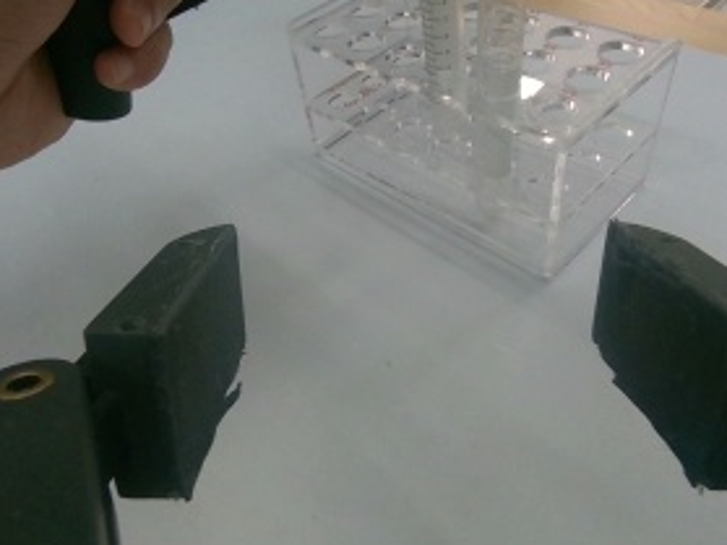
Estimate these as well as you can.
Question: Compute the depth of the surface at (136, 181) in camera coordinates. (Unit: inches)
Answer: 12.7 in

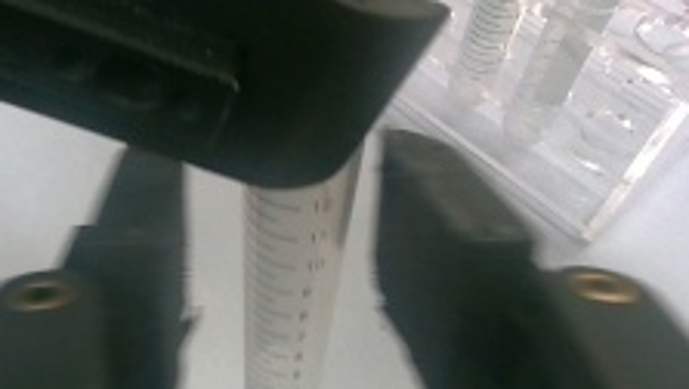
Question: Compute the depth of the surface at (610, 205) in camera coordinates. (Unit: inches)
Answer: 8.9 in

